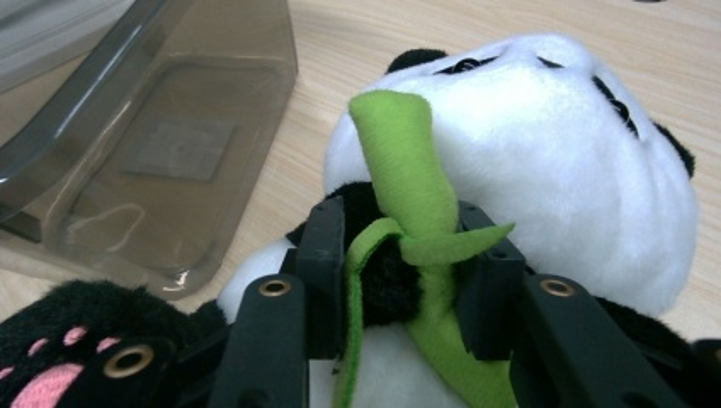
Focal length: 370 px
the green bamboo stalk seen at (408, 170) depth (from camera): 8.6 centimeters.
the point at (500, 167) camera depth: 10.1 centimeters.
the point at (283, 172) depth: 23.7 centimeters.
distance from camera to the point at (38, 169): 8.4 centimeters.
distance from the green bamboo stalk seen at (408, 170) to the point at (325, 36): 25.7 centimeters.
